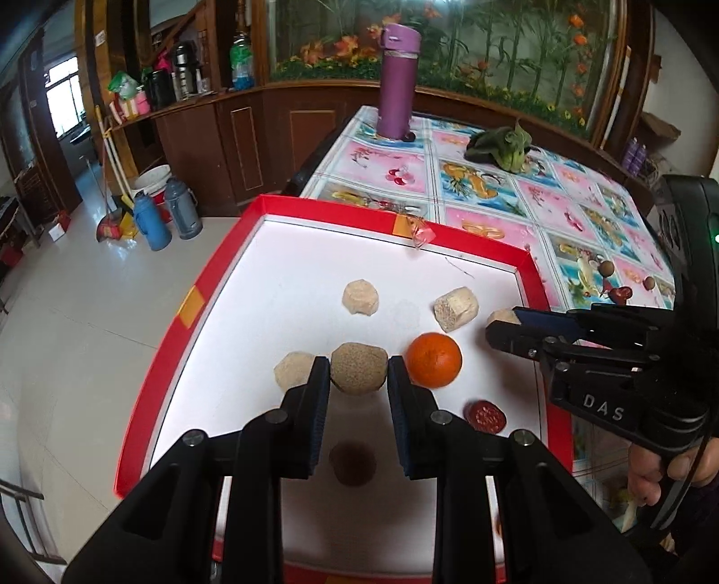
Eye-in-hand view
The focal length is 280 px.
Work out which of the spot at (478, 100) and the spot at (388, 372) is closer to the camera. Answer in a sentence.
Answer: Looking at the spot at (478, 100) and the spot at (388, 372), what sits nearer the lens is the spot at (388, 372).
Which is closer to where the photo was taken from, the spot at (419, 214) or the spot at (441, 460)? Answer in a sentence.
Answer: Checking the spot at (419, 214) against the spot at (441, 460), the one with less depth is the spot at (441, 460).
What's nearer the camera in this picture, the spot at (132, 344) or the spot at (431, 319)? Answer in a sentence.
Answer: Looking at the spot at (132, 344) and the spot at (431, 319), what sits nearer the lens is the spot at (431, 319).
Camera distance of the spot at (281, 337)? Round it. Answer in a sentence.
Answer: The depth of the spot at (281, 337) is 17 centimetres.
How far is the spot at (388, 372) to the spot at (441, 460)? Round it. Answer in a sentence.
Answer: In the real scene, the spot at (388, 372) and the spot at (441, 460) are separated by 6 centimetres, point to point.
